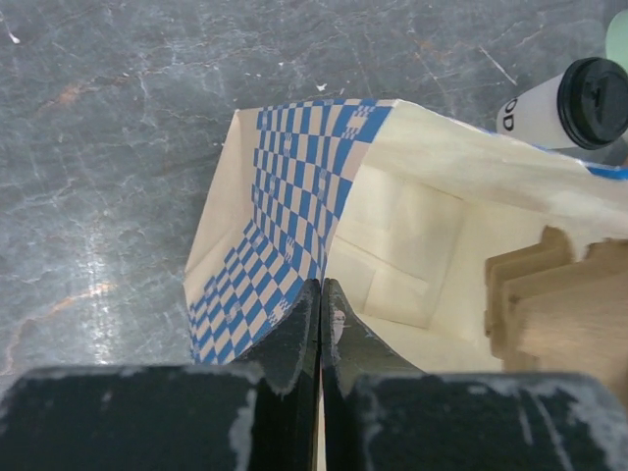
- distance from camera to the takeout coffee seen at (542, 106): 42.8 cm
- measured depth of point (158, 218): 39.2 cm
- point (393, 18) z-depth: 46.0 cm
